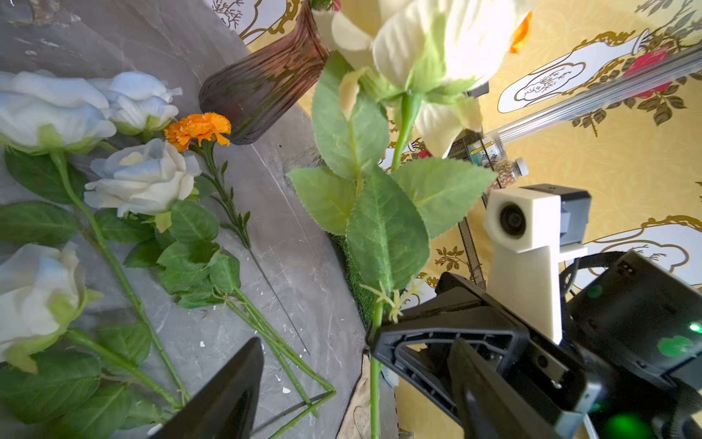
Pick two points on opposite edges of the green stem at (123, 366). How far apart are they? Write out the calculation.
True span ~ 10.6 cm
Edge pixels: (68, 330), (177, 401)
Span in the image = sqrt((177 - 68)**2 + (401 - 330)**2) = 130 px
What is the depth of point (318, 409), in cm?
39.9
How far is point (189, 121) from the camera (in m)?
0.295
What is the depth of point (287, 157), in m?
0.529
